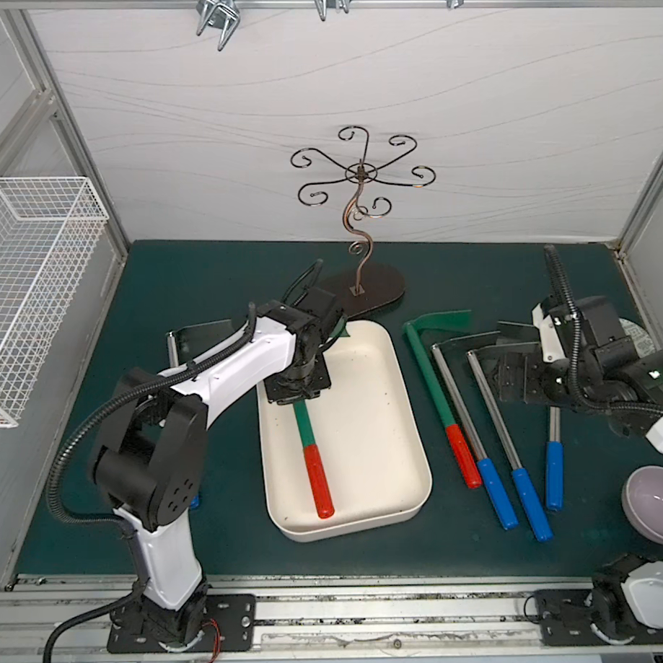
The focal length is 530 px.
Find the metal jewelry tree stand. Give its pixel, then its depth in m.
(359, 171), 0.909 m
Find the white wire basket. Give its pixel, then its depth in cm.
(9, 257), 77.7 cm
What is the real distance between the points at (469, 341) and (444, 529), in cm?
35.3
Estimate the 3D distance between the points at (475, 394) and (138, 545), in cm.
63.2
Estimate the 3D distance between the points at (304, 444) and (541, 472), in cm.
40.2
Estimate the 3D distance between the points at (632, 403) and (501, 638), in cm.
44.8
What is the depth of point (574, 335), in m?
0.579
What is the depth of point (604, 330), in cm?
57.3
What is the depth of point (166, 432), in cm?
48.0
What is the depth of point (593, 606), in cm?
74.1
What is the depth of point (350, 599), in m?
0.785
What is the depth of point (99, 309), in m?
1.181
